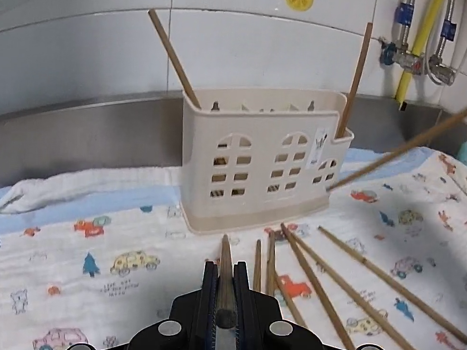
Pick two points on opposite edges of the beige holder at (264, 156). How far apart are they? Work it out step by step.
Physical size ~ 15.4 cm
Edge pixels: (267, 88), (267, 223)
Size in pixels = 223 - 88 = 135 px
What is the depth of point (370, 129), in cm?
50.2
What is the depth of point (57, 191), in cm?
31.4
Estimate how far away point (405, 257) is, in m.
0.315
